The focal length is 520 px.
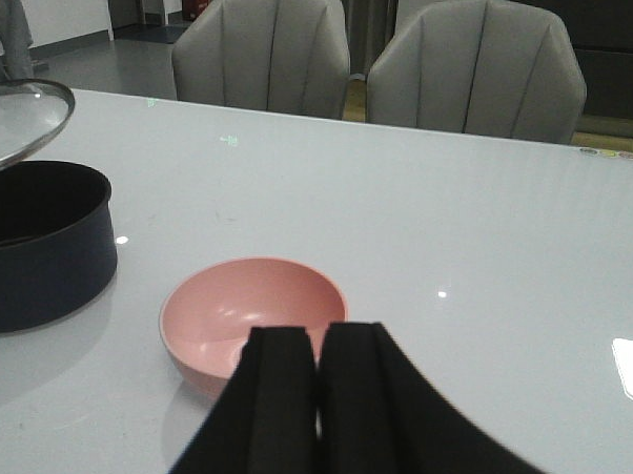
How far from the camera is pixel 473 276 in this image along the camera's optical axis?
1.745 ft

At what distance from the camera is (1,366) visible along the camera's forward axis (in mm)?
400

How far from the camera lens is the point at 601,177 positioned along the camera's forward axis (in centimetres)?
76.4

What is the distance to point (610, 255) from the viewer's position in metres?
0.579

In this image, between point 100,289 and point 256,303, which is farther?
point 100,289

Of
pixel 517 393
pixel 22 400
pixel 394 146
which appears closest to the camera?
pixel 22 400

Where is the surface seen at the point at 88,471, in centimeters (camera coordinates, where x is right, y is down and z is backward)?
(-14.3, 14.7, -32.9)

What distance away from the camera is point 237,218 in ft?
2.014

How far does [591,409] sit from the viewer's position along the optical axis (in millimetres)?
394

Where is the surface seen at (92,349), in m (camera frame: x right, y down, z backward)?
(-0.181, 0.090, -0.419)

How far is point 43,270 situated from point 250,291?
0.167 metres

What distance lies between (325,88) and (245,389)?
50.26 inches

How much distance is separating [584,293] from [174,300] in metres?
0.390

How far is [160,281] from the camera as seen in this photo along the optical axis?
50.1 cm

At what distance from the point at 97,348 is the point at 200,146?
450 mm

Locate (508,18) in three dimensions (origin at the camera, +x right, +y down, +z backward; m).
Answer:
(0.452, -0.516, -1.228)

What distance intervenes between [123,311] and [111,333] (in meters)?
0.029

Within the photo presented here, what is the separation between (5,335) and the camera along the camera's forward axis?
16.85 inches

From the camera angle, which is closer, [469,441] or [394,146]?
[469,441]

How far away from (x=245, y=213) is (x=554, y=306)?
13.68 inches

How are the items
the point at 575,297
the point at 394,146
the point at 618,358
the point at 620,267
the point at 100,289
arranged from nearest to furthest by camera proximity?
1. the point at 618,358
2. the point at 100,289
3. the point at 575,297
4. the point at 620,267
5. the point at 394,146

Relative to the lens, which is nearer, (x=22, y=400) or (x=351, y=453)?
(x=351, y=453)

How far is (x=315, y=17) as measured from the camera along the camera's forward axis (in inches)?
52.11
